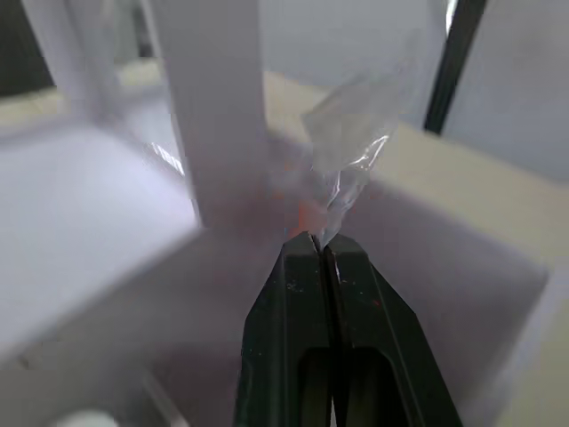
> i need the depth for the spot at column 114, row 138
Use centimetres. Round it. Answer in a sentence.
In camera coordinates, the spot at column 114, row 138 has a depth of 24 centimetres.
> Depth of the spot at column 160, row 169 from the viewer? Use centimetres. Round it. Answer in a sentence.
The spot at column 160, row 169 appears at a camera distance of 20 centimetres.
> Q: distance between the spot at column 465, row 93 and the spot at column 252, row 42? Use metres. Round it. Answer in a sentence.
The estimated distance from the spot at column 252, row 42 to the spot at column 465, row 93 is 0.56 metres.
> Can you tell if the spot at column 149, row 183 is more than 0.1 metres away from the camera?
yes
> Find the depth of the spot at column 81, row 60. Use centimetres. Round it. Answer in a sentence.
The depth of the spot at column 81, row 60 is 22 centimetres.
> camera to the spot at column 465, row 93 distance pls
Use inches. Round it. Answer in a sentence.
The depth of the spot at column 465, row 93 is 22 inches.
